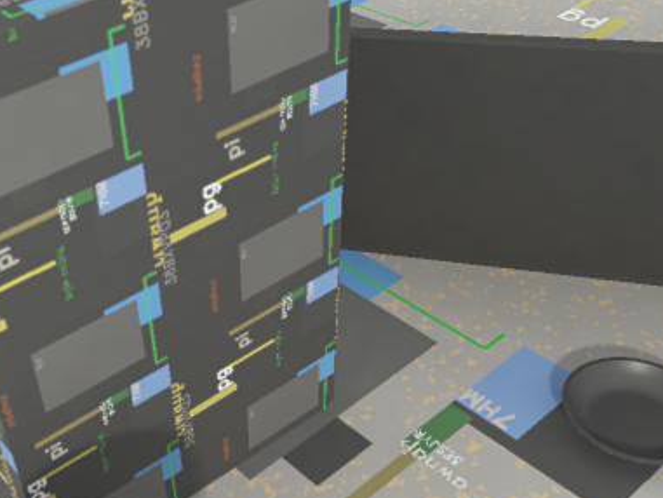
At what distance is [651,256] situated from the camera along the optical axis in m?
0.62

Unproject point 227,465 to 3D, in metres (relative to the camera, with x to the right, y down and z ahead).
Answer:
(-0.059, 0.122, 0.496)

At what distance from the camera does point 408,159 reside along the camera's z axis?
1.902 feet

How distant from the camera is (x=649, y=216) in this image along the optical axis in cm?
58.9

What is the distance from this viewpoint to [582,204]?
589 mm

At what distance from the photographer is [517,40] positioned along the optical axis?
1.637 ft

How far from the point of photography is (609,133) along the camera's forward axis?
21.19 inches

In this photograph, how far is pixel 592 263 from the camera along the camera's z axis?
2.082ft

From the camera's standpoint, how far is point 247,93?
0.38 meters

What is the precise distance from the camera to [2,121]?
0.973 feet
